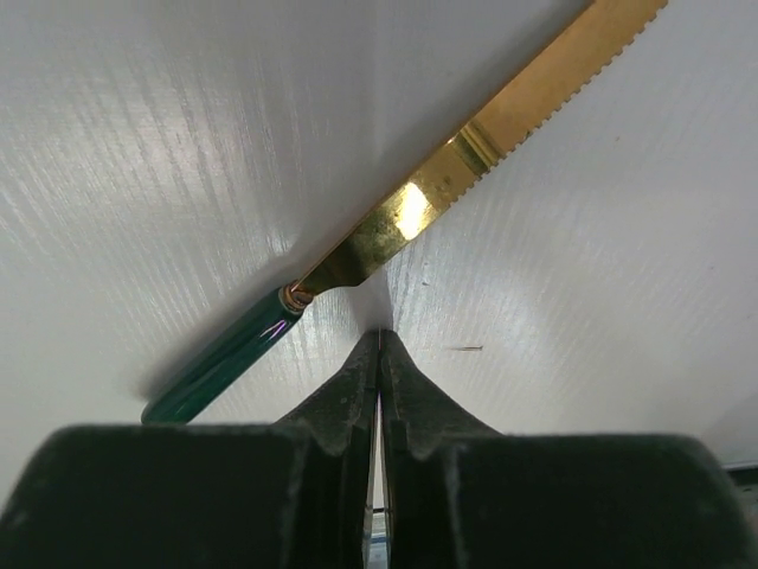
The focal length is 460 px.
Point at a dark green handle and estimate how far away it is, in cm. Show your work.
Position in the image: (249, 338)
Edges: (206, 348), (235, 380)
Span in the image = √((235 - 206)² + (380 - 348)²) = 43 px
Physical span ≈ 1.3 cm
Distance from the camera = focal length × physical span / span in the image = 460 × 1.3 / 43 = 13.9 cm
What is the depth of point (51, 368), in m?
0.14
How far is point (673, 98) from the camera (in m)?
0.10
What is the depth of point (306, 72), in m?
0.08
